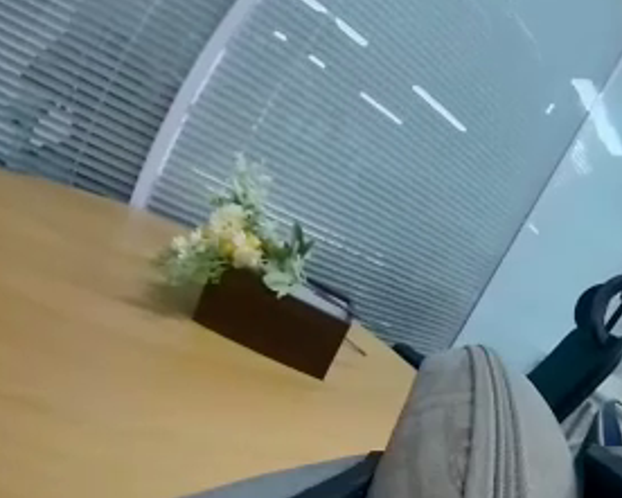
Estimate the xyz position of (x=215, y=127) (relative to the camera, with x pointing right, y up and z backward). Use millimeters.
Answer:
(-229, 274, -831)

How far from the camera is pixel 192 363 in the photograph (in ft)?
1.352

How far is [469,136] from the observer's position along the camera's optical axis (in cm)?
94.4

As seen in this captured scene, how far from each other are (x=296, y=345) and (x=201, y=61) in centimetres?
64.6

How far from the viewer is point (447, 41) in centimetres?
83.8

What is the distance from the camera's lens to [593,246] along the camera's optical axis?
1231 millimetres

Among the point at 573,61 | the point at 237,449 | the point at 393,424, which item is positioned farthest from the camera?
the point at 573,61

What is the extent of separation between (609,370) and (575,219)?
3.595 ft

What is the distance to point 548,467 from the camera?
0.066 metres

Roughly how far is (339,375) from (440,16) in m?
0.928

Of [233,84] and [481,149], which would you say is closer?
[233,84]

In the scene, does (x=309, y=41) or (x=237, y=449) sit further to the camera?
(x=309, y=41)

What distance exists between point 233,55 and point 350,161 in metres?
0.377

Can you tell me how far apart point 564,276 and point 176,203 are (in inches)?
59.07

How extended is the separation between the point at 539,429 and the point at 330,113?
34.72 inches

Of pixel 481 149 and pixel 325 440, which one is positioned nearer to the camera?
pixel 325 440

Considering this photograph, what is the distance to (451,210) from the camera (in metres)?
1.018

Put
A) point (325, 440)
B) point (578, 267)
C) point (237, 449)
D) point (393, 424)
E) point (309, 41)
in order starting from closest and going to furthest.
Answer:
point (237, 449) < point (325, 440) < point (393, 424) < point (309, 41) < point (578, 267)

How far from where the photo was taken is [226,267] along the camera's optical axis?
1.566 feet

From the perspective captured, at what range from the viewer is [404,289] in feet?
3.528

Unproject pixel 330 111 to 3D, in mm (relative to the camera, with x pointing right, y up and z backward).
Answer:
(31, 342, -864)

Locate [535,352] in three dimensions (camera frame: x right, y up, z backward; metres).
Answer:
(1.063, -0.519, -1.365)

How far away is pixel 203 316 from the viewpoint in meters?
0.496
